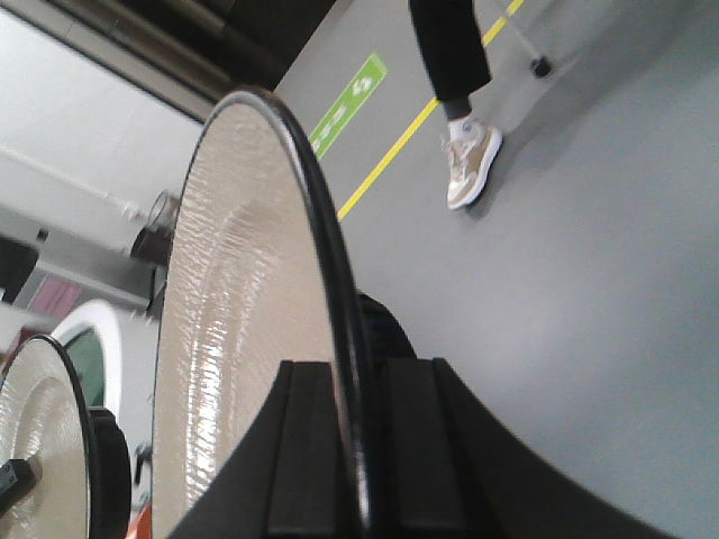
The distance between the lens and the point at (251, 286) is 222 millimetres.
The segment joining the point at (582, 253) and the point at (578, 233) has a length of 64 millimetres.
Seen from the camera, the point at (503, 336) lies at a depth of 1466 millimetres.
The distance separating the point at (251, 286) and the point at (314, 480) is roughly 148 millimetres.
